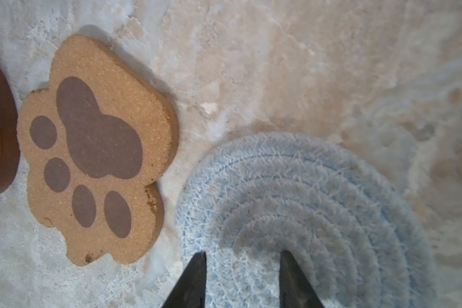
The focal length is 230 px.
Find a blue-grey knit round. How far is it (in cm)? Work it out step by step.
Position in the image: (279, 191)
Edge pixels: (177, 227), (421, 227)
Span in pixels = 421 - 177 = 244 px
True span ≈ 11.1 cm
Depth = focal length * true span / span in pixels = 230 * 11.1 / 244 = 10.5 cm
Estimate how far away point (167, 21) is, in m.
0.12
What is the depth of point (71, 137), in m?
0.14
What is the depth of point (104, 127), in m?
0.13
